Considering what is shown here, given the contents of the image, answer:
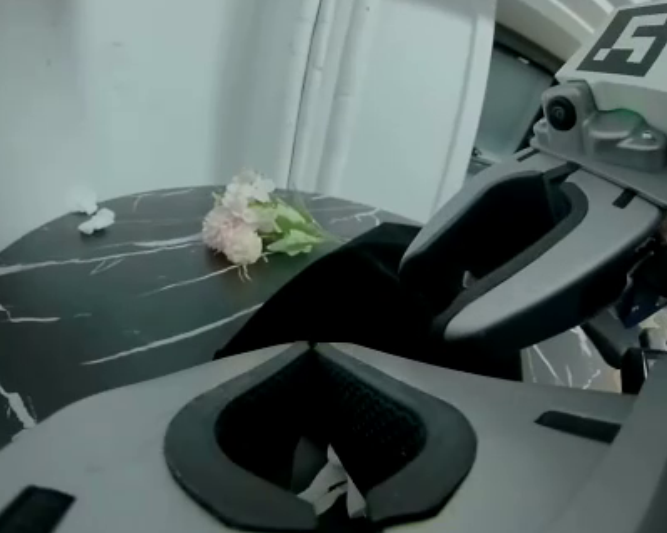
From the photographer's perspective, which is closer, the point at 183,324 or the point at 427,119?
the point at 183,324

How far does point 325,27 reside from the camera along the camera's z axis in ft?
1.90

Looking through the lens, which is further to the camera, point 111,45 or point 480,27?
point 480,27

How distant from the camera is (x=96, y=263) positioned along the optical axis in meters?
0.21

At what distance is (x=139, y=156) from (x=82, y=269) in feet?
1.21

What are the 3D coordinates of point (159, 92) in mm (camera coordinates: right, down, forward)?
(-403, -395, 417)

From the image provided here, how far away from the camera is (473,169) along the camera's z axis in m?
1.38

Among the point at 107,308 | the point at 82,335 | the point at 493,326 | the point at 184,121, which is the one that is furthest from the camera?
the point at 184,121

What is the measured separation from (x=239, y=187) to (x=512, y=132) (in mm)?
1909

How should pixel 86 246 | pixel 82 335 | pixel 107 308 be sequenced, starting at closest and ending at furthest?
pixel 82 335 → pixel 107 308 → pixel 86 246

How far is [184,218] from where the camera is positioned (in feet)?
1.18

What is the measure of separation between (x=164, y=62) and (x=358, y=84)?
580 mm

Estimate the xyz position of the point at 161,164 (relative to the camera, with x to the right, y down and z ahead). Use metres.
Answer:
(-0.437, -0.248, 0.519)

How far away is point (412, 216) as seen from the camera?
1.17 m

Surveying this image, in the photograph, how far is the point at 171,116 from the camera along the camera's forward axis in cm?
49.9

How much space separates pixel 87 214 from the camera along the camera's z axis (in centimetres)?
28.3

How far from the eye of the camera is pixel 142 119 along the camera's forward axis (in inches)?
15.50

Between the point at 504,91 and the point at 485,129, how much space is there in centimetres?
27.6

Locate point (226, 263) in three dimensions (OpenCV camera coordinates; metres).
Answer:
(-0.126, -0.001, 0.284)

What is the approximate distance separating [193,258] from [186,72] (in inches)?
24.21

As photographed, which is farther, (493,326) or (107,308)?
(107,308)

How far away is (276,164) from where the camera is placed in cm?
77.6

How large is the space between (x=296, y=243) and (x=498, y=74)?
172.6 centimetres
